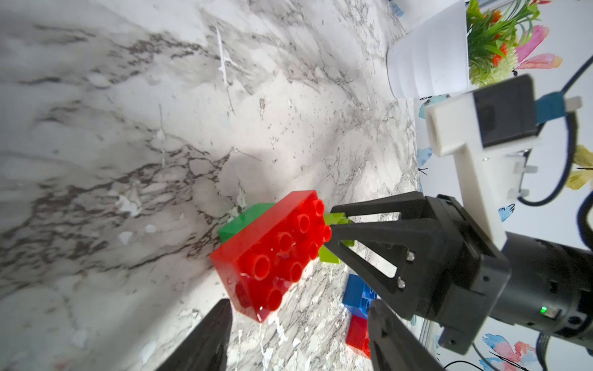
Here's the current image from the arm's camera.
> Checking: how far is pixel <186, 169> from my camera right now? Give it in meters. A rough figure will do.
Depth: 0.11 meters.
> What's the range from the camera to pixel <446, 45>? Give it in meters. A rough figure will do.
It's about 0.31 meters away.
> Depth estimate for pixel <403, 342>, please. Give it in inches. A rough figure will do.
The depth is 3 inches.
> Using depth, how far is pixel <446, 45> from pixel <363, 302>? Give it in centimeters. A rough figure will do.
36 centimeters
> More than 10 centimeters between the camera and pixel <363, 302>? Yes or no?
Yes
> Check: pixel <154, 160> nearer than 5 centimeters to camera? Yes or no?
No
